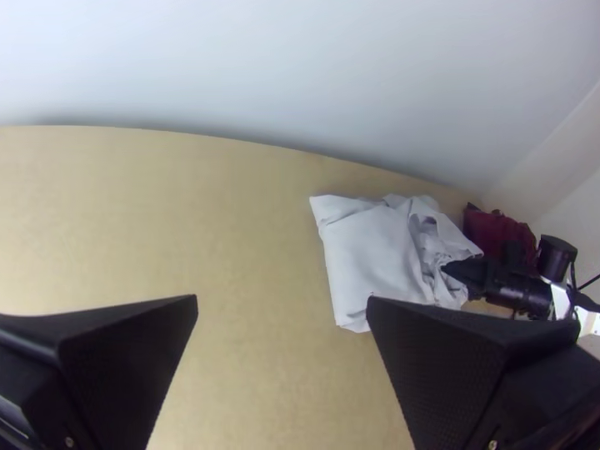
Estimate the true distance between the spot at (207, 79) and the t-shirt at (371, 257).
about 394 mm
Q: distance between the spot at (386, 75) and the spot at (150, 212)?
about 480 mm
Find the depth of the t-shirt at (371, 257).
about 379 mm
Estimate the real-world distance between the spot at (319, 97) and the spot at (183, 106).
about 257 mm
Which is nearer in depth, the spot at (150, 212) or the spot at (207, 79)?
the spot at (150, 212)
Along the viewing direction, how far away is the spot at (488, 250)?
about 554 mm
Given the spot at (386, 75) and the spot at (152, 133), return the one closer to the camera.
the spot at (152, 133)
